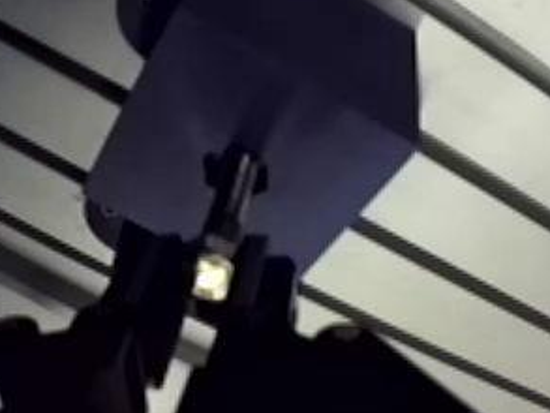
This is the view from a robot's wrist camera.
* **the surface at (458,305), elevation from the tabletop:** 0.0 cm
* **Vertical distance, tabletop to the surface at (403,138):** 6.9 cm
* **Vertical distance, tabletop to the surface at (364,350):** 14.9 cm
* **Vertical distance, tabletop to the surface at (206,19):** 6.6 cm
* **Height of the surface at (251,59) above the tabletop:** 6.9 cm
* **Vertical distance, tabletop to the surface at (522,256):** 0.0 cm
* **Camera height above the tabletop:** 22.8 cm
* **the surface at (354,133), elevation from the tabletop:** 7.0 cm
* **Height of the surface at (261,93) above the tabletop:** 6.9 cm
